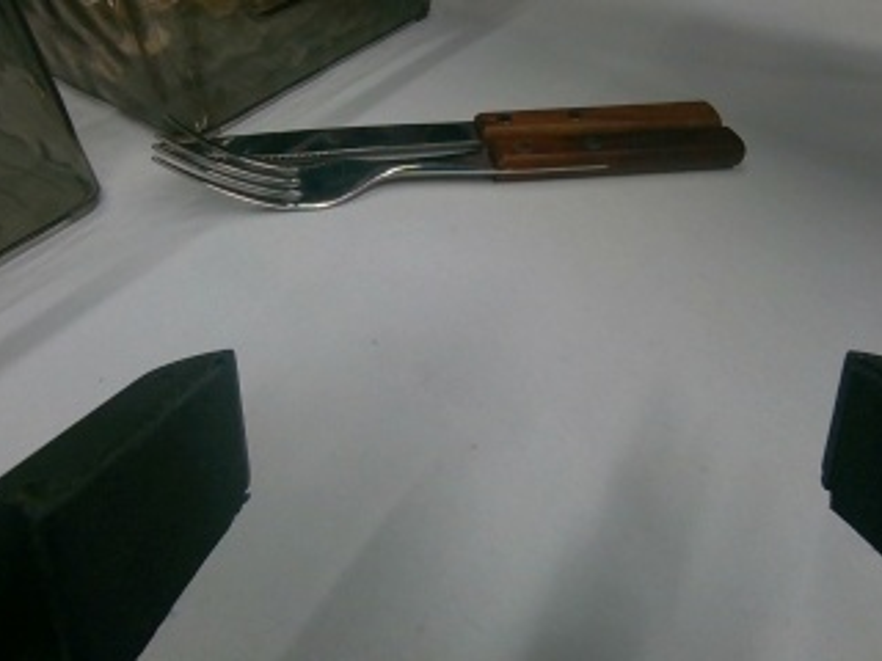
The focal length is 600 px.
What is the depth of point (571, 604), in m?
0.126
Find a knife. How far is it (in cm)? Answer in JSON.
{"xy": [395, 141], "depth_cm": 21.2}
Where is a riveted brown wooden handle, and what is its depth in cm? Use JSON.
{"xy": [530, 158], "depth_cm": 20.7}
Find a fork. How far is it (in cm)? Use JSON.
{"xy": [288, 185], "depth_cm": 19.3}
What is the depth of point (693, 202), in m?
0.218
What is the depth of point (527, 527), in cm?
13.5
